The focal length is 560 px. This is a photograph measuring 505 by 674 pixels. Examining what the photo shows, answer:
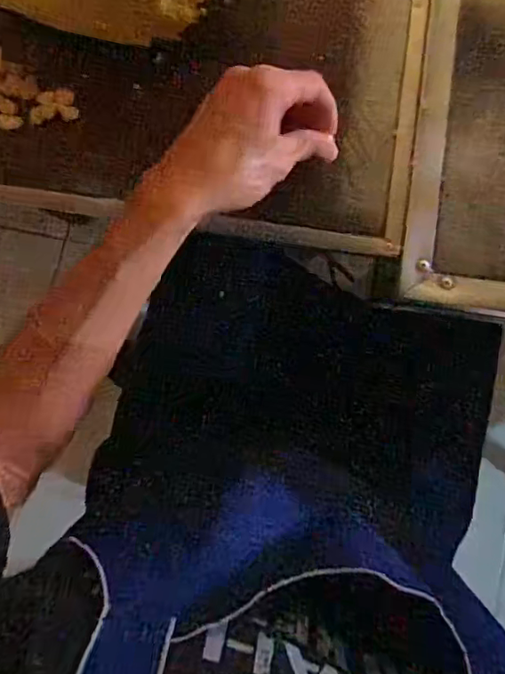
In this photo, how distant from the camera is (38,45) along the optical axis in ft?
1.314

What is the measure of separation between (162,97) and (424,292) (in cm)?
27.2

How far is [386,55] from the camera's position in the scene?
1.364 ft

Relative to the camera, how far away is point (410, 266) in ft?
1.337

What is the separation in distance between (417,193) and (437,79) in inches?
3.63

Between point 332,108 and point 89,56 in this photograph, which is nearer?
point 332,108

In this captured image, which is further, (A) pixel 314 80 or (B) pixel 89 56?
(B) pixel 89 56

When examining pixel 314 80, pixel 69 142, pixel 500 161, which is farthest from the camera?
pixel 69 142

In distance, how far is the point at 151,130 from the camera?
0.470 meters

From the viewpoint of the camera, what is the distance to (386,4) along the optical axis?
0.415 metres

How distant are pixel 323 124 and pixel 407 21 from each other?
0.449 feet

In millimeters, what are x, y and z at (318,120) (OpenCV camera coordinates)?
(45, -149, 362)

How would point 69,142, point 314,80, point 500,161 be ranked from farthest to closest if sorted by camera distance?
point 69,142
point 500,161
point 314,80

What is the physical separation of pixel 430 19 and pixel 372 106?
8.3 centimetres

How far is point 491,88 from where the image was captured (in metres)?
0.406

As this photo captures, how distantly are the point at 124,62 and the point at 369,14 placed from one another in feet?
0.671

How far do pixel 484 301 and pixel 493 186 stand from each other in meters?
0.091

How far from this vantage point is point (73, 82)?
43.0 centimetres

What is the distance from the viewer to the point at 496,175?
0.406 metres

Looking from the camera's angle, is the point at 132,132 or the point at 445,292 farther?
the point at 132,132

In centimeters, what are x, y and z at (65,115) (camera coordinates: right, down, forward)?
(-15.3, -18.2, 43.9)

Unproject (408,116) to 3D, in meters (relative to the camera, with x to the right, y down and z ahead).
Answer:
(0.122, -0.173, 0.411)

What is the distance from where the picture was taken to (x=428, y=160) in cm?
40.7
